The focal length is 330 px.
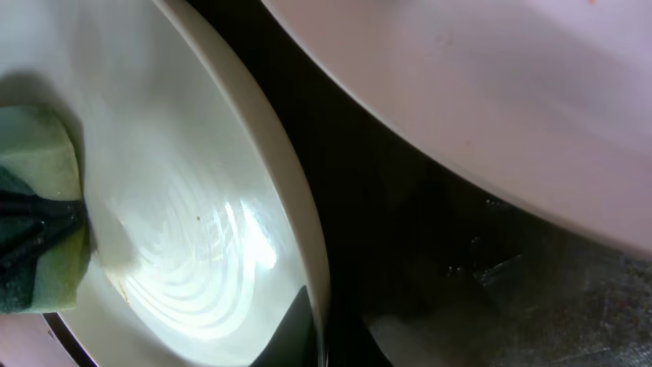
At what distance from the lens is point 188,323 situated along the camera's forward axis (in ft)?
0.473

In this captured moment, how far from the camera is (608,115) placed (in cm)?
4.8

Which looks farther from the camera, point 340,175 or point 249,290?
point 249,290

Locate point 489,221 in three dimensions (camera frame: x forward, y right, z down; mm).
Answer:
(71, 36, 8)

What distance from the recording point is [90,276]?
0.556 feet

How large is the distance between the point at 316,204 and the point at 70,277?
0.138 m

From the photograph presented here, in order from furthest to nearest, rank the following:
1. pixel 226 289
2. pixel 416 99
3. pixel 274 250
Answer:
pixel 226 289 > pixel 274 250 > pixel 416 99

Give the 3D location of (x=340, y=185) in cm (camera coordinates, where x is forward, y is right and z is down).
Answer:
(8.7, 0.5, 0.1)

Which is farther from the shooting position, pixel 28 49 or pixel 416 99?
pixel 28 49

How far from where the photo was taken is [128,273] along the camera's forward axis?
156 millimetres

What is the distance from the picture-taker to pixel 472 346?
0.082m

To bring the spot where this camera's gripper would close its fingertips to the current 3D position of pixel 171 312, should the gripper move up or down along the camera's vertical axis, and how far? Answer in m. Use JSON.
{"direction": "down", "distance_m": 0.024}

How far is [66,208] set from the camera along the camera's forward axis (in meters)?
0.150

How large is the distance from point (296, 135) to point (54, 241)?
0.444 feet

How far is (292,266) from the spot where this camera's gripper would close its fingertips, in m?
0.014

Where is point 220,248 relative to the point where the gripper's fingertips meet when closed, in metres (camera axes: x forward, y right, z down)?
(0.021, -0.036, -0.012)

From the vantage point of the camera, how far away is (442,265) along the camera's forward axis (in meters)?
0.079

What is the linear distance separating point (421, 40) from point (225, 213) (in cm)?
8.0

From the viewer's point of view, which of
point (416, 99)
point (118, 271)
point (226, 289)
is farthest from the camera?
point (118, 271)

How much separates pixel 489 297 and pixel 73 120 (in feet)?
0.543

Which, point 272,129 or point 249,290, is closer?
point 272,129

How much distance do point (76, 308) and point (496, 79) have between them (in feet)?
0.701

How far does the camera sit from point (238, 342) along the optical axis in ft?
0.422

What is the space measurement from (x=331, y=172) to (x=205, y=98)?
4.3cm

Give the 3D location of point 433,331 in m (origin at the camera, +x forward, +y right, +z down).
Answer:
(0.087, 0.029, 0.039)

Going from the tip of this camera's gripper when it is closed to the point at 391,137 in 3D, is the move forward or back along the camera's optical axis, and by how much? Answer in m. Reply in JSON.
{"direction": "back", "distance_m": 0.019}

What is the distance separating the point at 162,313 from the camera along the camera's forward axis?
152mm
